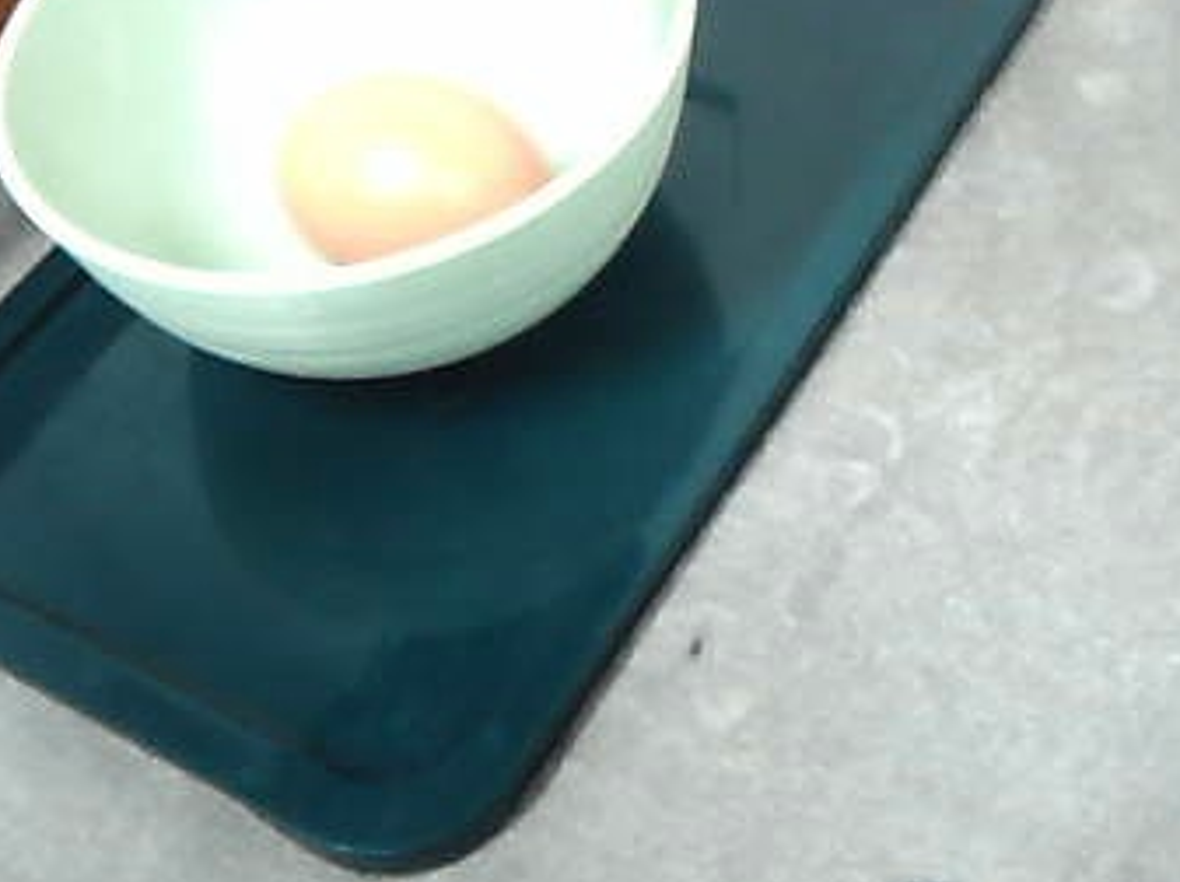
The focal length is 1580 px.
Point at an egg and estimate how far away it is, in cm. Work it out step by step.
Position in the image: (390, 159)
Endpoints: (281, 197), (514, 119)
Span in pixels = √((514 - 281)² + (197 - 119)²) = 246 px
Real span ≈ 5.1 cm
Depth = focal length × real span / span in pixels = 1580 × 5.1 / 246 = 32.8 cm
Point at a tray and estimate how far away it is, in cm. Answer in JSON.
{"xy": [351, 596], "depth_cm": 29.7}
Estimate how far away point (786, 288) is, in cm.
32.2
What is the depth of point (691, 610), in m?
0.291
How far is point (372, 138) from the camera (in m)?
0.319
